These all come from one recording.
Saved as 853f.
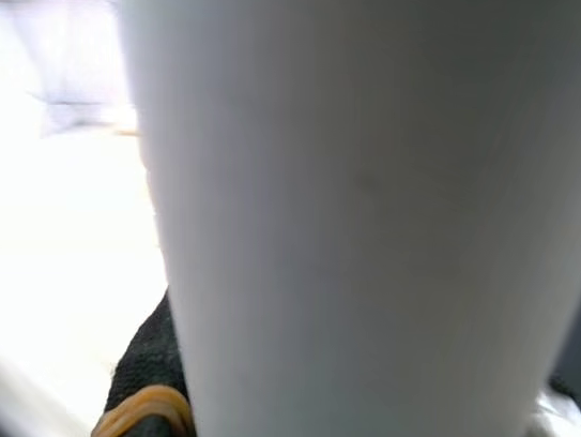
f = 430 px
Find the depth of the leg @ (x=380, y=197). 5 centimetres or so.
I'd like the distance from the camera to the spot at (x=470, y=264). 5 centimetres, roughly.
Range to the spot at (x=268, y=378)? The camera is 6 centimetres from the spot at (x=268, y=378).
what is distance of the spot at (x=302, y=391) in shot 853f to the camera It's 6 centimetres away.
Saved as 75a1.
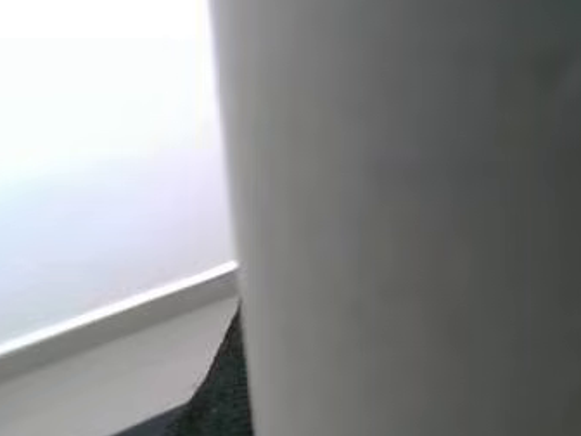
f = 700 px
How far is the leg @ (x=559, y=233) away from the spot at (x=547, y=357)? approx 1 centimetre
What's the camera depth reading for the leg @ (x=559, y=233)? Roughly 4 centimetres from the viewpoint.
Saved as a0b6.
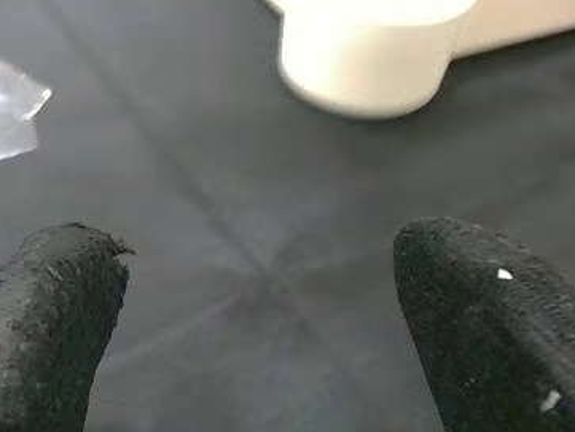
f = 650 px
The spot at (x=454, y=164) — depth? It's 20 centimetres away.
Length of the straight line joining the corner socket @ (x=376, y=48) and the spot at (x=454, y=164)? roughly 4 centimetres
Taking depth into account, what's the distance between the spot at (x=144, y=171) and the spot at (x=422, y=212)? ~8 centimetres
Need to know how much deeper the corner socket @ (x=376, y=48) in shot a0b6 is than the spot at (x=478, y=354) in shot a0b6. 11 centimetres more distance.
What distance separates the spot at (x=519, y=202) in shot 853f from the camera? It's 5 centimetres away.
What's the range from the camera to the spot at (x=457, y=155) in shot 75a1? The depth is 4 centimetres.
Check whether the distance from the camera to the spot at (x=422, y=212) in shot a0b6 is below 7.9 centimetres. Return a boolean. false
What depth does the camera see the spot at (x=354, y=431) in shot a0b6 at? Its depth is about 14 centimetres.
